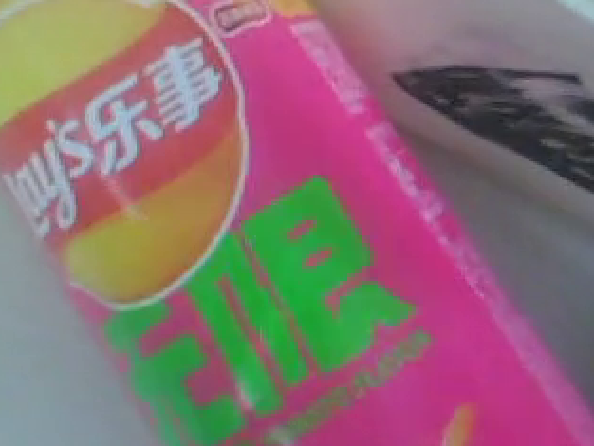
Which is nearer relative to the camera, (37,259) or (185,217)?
(185,217)

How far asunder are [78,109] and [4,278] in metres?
0.083

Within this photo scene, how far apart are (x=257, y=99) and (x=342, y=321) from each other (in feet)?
0.117

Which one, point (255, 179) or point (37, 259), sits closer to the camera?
point (255, 179)

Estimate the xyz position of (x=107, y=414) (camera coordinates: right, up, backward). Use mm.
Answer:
(-42, -42, -210)

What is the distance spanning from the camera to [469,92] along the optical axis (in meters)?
0.182

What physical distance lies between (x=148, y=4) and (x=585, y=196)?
4.50 inches

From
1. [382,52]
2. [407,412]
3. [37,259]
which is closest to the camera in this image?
[407,412]

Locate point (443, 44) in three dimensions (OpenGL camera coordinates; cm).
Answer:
(2.7, 3.2, -16.8)

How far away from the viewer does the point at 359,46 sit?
0.608ft

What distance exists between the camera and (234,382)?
0.142m

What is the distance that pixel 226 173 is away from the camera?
0.140 meters

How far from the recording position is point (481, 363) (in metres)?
0.142

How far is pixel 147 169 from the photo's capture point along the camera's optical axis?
141 mm

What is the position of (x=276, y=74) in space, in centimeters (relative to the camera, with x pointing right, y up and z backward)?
(-0.3, 2.3, -14.4)

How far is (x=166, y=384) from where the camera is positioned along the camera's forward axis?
0.485 ft

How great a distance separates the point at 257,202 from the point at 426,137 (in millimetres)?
93

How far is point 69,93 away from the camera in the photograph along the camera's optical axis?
0.465 ft

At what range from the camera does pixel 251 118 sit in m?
0.141

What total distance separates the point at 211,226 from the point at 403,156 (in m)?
0.036

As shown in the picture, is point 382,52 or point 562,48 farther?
point 382,52

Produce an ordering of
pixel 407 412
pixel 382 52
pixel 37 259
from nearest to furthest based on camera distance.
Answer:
pixel 407 412 < pixel 382 52 < pixel 37 259
